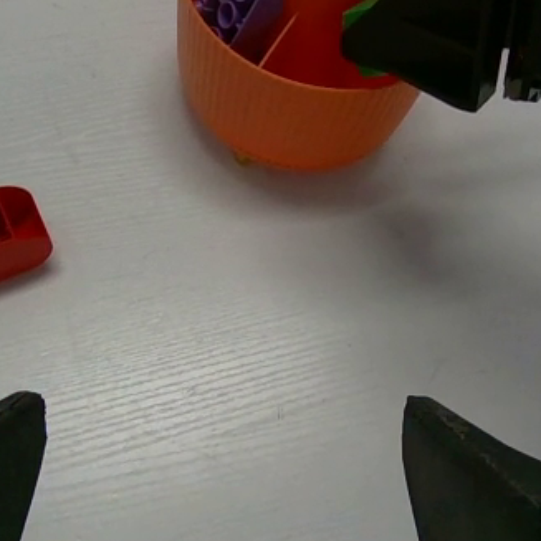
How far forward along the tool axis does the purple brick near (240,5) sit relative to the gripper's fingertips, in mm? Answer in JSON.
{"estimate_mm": 256}
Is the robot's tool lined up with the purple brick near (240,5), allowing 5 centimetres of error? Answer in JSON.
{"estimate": true}
